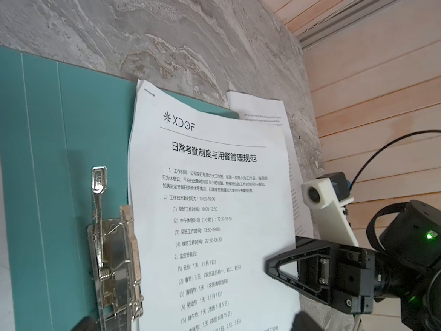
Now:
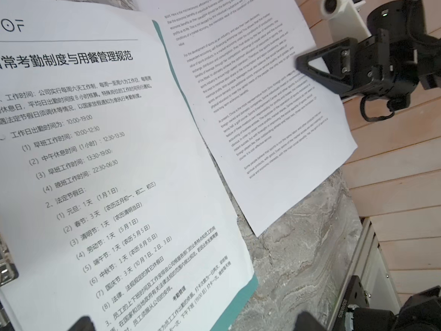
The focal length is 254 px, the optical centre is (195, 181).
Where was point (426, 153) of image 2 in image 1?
hidden
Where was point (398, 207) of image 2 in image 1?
[387, 311]
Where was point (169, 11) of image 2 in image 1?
[245, 106]
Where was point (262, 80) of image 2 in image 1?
hidden
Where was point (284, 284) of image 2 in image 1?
out of view
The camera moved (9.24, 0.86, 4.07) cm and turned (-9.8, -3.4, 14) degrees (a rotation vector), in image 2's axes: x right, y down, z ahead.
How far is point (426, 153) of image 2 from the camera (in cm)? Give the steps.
In image 1: hidden, so can't triangulate
Estimated depth ≈ 55.0 cm
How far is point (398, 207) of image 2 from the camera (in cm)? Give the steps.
In image 1: (387, 311)
Lens distortion: small, but non-square pixels can throw off triangulation
Estimated depth ≈ 61.4 cm
